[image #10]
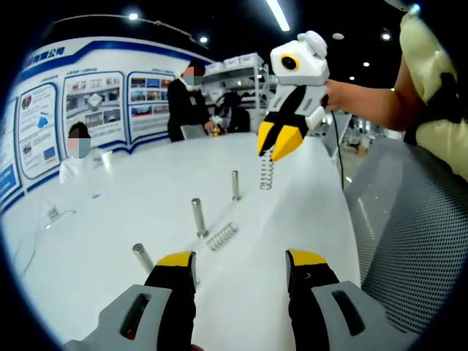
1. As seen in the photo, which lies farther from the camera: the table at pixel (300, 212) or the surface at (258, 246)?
table at pixel (300, 212)
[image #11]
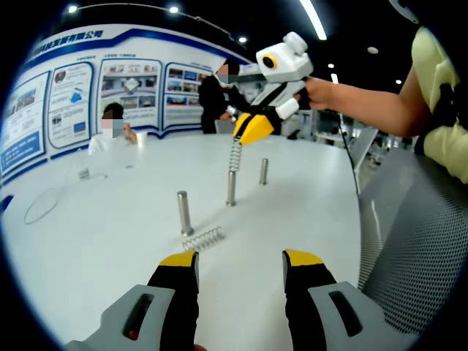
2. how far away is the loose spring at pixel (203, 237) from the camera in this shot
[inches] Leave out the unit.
7.0
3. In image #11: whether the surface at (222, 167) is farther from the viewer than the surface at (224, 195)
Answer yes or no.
yes
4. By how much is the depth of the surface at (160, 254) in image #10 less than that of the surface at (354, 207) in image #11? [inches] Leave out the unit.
3.5
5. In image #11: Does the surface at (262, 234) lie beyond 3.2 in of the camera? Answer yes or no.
yes
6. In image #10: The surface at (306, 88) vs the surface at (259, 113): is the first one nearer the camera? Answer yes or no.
yes
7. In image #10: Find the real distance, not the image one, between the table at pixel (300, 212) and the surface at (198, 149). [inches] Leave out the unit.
28.0
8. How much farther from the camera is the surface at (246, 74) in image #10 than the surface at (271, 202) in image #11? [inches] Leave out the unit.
82.8
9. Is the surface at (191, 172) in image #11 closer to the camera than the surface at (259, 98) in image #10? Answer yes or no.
yes
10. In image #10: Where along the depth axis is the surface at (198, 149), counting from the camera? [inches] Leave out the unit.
33.1
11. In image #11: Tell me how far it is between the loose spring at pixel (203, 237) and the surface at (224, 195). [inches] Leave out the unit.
4.7
